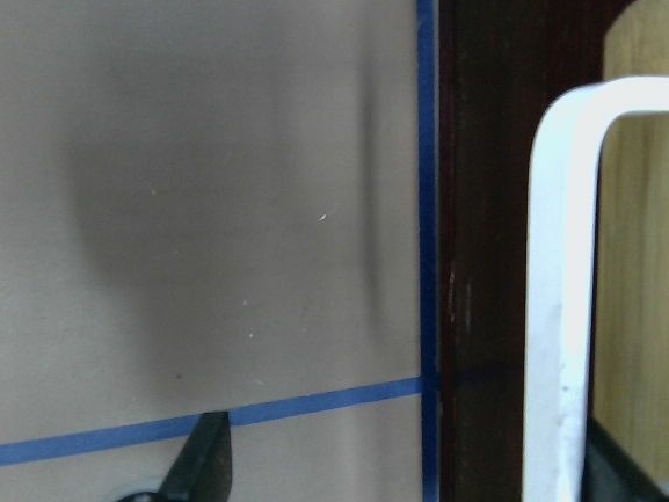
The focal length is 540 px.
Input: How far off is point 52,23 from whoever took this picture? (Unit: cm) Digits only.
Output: 22.5
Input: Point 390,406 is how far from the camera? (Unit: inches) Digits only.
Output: 11.8
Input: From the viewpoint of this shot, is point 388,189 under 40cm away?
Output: Yes
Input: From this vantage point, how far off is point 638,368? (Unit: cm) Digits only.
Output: 14.5
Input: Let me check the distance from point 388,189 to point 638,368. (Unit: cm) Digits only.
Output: 16.0
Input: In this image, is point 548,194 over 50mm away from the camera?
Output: Yes
